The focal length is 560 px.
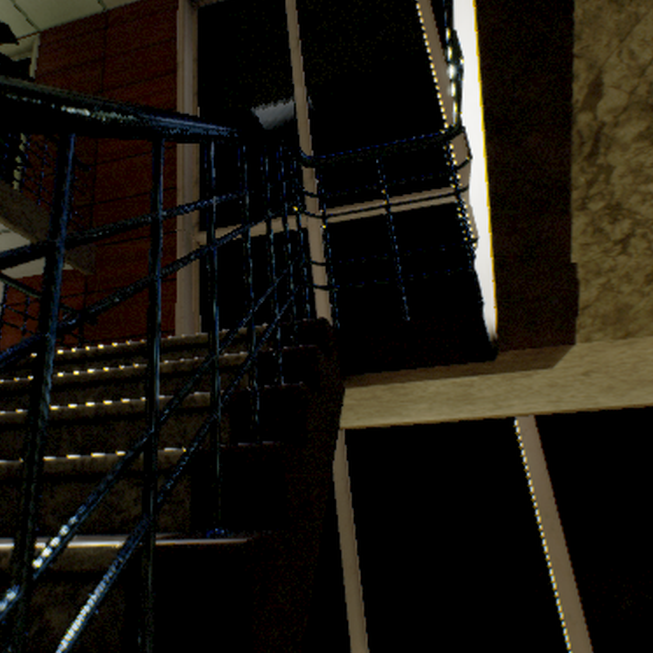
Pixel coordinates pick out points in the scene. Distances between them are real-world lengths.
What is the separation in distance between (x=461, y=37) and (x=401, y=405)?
220cm

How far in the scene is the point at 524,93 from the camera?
1.54 metres

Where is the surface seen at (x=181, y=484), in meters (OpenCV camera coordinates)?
(-0.35, 0.36, 1.34)

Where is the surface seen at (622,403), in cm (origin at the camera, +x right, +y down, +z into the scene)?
(182, 43, 401)

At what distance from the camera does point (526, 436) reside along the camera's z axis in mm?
4473

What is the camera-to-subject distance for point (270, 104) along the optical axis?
18.5 ft

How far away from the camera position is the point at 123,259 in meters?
5.28

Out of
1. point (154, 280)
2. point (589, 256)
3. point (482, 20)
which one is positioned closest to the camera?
point (154, 280)

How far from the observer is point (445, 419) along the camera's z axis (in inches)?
169

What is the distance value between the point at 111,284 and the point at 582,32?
4.71m

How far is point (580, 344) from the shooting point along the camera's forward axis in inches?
85.1

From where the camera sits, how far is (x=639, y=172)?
1.71 m

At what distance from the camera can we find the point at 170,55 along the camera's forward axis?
5.85 m

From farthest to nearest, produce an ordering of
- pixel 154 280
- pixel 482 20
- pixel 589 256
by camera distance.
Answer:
1. pixel 589 256
2. pixel 482 20
3. pixel 154 280

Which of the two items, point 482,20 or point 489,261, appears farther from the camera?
point 489,261

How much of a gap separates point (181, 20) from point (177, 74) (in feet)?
2.64

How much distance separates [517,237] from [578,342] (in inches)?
20.3

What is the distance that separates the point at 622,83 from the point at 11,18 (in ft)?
24.1

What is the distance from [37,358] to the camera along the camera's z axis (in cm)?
62

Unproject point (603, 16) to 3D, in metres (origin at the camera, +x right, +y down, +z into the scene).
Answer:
(0.68, -0.78, 1.41)

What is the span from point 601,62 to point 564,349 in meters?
1.07

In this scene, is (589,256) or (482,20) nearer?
(482,20)
